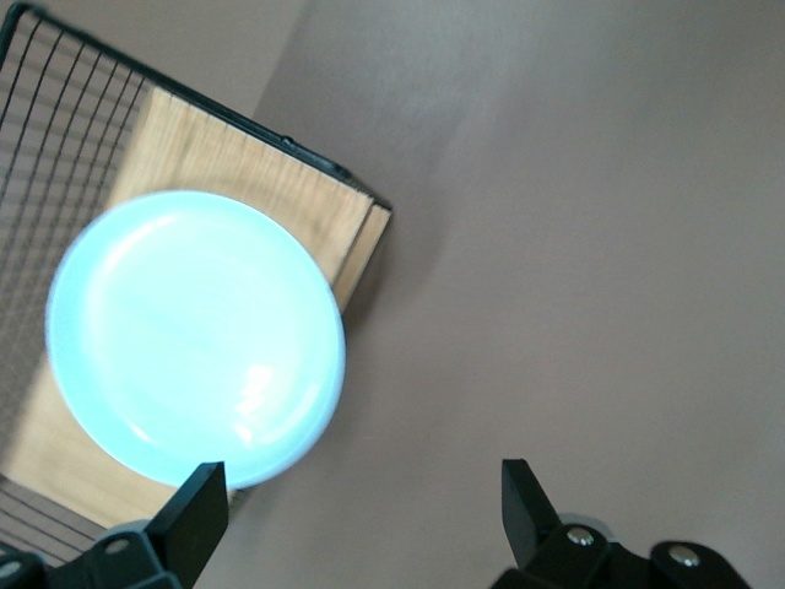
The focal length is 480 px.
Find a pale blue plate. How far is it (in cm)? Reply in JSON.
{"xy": [194, 331], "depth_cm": 29.8}
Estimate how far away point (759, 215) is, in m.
0.419
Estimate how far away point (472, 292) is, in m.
0.446
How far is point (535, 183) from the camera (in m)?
0.428
